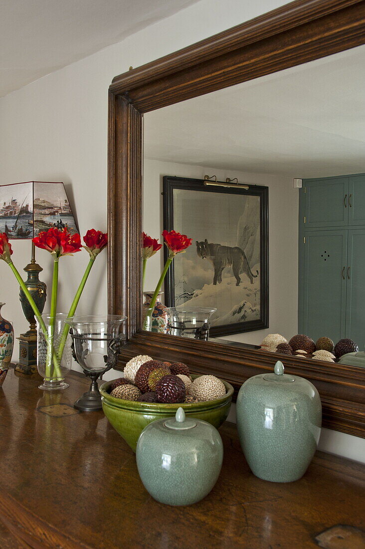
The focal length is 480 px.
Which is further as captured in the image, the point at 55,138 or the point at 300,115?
the point at 55,138

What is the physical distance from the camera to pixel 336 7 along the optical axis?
3.75 feet

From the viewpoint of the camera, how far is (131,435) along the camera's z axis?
1183 mm

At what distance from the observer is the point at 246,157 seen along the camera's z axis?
145 cm

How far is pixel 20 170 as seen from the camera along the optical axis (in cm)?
249

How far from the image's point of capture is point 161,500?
0.98 metres

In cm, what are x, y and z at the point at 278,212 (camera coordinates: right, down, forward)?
(28, -18, 138)

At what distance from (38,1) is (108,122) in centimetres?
45

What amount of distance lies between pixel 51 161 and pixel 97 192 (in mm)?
419

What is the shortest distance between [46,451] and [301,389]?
69cm

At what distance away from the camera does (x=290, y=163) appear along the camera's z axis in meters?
1.34

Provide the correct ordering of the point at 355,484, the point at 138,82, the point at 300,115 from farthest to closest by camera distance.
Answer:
the point at 138,82 → the point at 300,115 → the point at 355,484

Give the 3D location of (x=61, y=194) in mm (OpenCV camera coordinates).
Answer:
(-518, -341, 2066)

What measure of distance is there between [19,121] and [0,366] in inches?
52.3

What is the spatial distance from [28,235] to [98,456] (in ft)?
3.72

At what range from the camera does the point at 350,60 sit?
3.81ft

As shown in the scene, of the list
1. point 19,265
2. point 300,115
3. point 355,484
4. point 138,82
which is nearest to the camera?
point 355,484

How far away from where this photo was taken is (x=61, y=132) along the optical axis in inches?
86.3

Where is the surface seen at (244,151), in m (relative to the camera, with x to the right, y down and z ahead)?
(0.19, -0.37, 1.45)

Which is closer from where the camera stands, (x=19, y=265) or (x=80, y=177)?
(x=80, y=177)

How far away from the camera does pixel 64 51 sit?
6.57 ft

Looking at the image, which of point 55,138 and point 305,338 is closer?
point 305,338

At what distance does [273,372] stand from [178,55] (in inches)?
40.6
